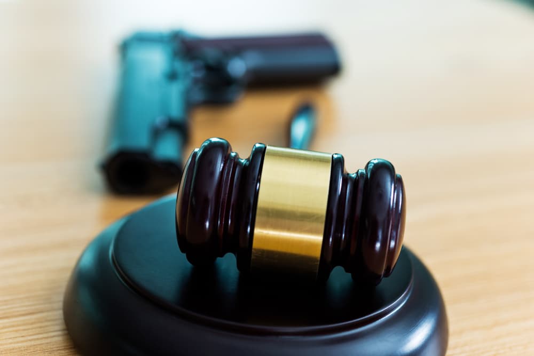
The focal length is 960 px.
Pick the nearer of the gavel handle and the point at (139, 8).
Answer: the gavel handle
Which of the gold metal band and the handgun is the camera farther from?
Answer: the handgun
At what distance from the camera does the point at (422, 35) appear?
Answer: 744mm
